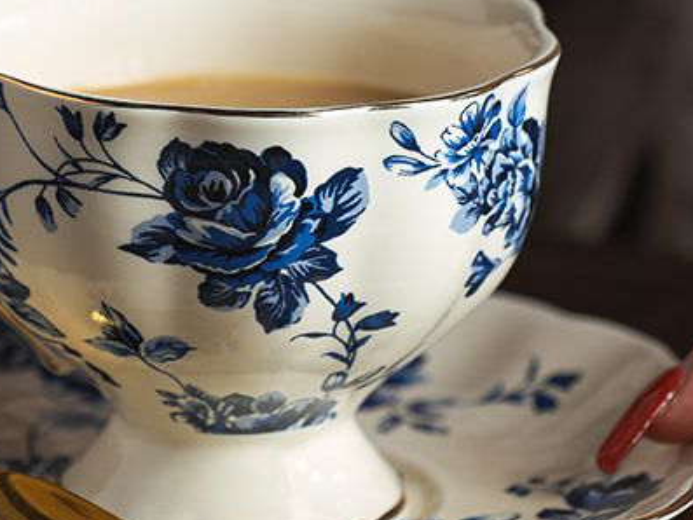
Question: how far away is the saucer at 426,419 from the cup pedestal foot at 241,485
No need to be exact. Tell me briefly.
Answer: About 6 cm.

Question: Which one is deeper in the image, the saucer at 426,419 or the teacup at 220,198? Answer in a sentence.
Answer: The farther one is the saucer.

